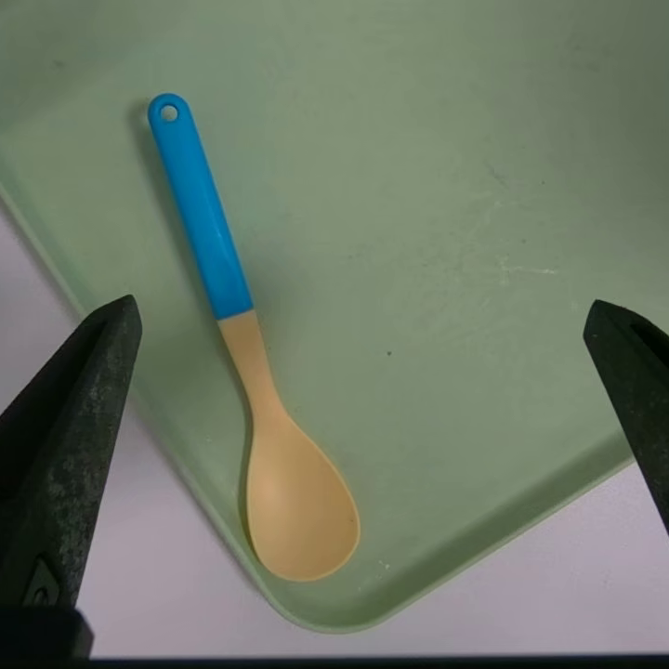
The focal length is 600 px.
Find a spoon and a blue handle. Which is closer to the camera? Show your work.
Spoon: pixel (301, 509), depth ≈ 22.7 cm
Blue handle: pixel (169, 114), depth ≈ 20.1 cm
Compare the depths: 20.1 < 22.7
Answer: blue handle
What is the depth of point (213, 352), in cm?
22.3
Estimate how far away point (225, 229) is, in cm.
20.5
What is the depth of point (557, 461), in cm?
24.4
